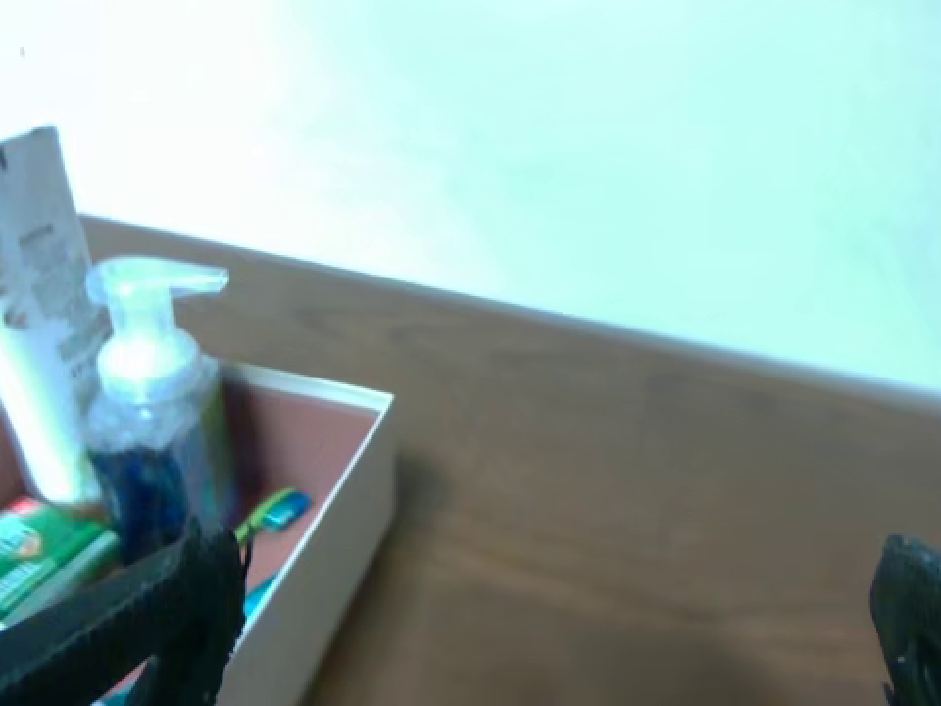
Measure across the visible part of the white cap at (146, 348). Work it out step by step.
Actual size ≈ 6.5 cm
Endpoints: (139, 402), (160, 260)
Size in the image = sqrt((160 - 139)^2 + (402 - 260)^2) = 144 px
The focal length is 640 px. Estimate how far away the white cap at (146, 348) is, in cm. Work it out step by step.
Distance = focal length * actual size / size in the image = 640 * 6.5 / 144 = 28.9 cm
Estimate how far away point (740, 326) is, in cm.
62.4
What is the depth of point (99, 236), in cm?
67.1
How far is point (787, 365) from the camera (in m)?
0.632
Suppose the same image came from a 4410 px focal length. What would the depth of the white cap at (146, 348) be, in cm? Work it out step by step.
Distance = focal length * actual size / size in the image = 4410 * 6.5 / 144 = 199.1 cm
